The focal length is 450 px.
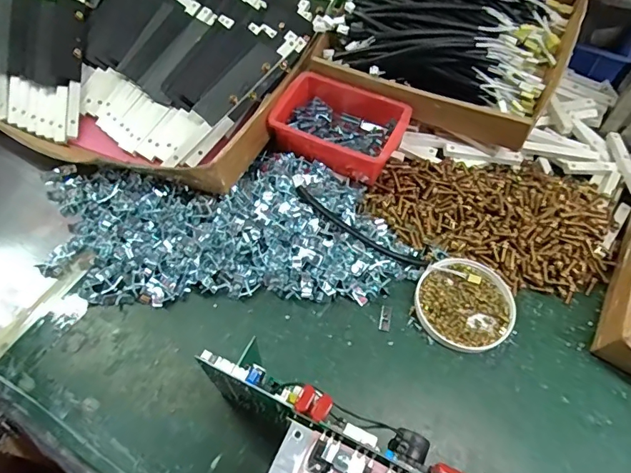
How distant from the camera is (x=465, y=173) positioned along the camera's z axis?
54.1cm

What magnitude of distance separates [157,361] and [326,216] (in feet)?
0.742

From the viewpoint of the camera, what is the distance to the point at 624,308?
1.437 feet

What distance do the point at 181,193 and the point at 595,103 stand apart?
525 mm

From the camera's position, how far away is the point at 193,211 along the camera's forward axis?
0.499 m

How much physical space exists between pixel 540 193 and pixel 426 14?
25.2cm

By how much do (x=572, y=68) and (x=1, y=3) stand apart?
0.760 metres

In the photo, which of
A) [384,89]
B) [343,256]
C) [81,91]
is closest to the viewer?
[343,256]

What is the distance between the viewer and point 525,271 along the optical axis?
49.2cm

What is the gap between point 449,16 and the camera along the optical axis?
0.558 metres

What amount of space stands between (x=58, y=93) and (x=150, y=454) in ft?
1.521

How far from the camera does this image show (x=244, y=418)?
0.410m

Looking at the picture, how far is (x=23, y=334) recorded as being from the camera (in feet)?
1.473

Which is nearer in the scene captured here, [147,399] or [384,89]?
[147,399]

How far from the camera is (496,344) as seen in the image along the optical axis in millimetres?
450

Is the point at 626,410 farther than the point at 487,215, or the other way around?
the point at 487,215

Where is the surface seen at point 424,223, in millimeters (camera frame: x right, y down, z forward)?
(123, -15, 517)

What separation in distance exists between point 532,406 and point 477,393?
50 millimetres

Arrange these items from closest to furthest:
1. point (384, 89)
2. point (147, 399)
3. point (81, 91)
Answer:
point (147, 399)
point (384, 89)
point (81, 91)

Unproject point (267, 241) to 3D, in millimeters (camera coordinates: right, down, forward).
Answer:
(-51, 5, 480)

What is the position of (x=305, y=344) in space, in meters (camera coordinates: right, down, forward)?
(-0.010, 0.108, 0.452)

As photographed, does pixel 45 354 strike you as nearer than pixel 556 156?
Yes

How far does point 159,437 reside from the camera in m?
0.405
